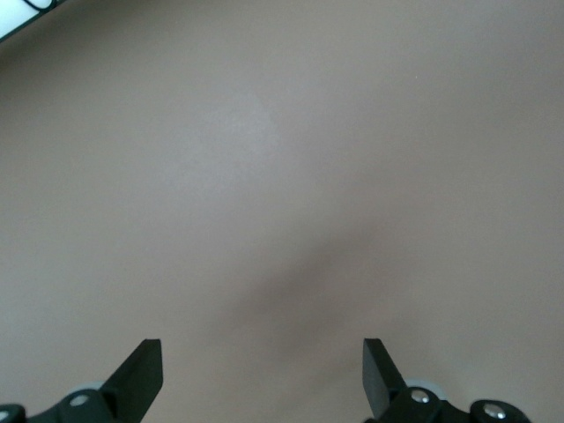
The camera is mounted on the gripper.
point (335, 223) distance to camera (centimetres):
53.3
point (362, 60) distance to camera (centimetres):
51.3
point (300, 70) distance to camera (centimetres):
51.0
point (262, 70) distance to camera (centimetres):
50.7
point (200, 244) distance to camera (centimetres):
52.6
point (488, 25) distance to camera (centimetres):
51.8
